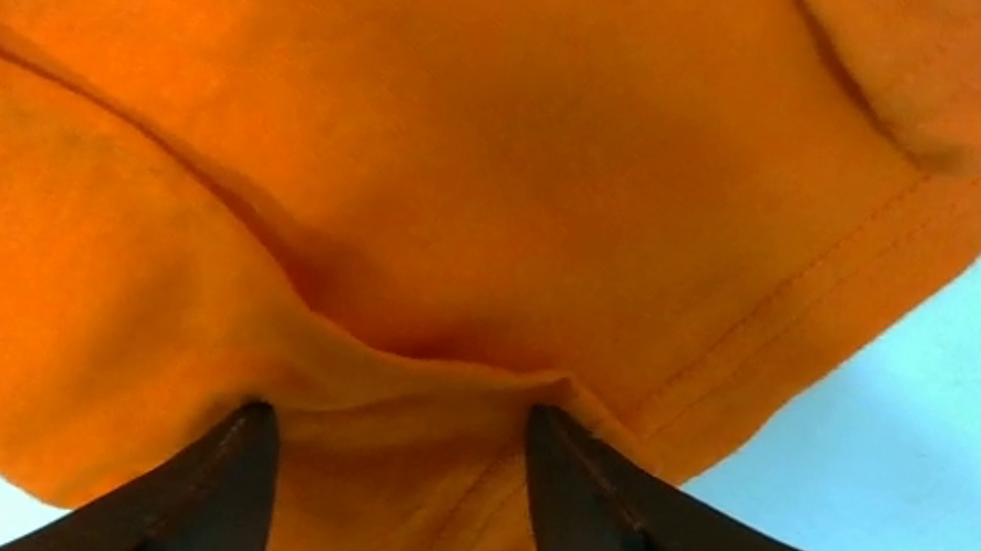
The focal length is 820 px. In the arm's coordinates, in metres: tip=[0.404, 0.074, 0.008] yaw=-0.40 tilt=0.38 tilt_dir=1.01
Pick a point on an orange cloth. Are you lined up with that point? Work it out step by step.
Orange cloth: at (401, 131)
Spot straight below the gripper: (397, 421)
Offset right in the picture ≈ 0.002 m
Offset up in the picture ≈ 0.053 m
Picture right, in the arm's axes = (cos(yaw), sin(yaw)) = (cos(-0.40), sin(-0.40)) = (0.921, -0.389)
Picture up, in the arm's axes = (-sin(yaw), cos(yaw)) = (0.389, 0.921)
Move = offset right × picture right + offset up × picture up = 0.002 × (0.921, -0.389) + 0.053 × (0.389, 0.921) = (0.022, 0.048) m
Target = tip + move = (0.404, 0.074) + (0.022, 0.048) = (0.426, 0.122) m
Distance to move = √(0.022² + 0.048²) = 0.053 m
Lined up (within 0.02 m)? 0.053 ≥ 0.02, so no
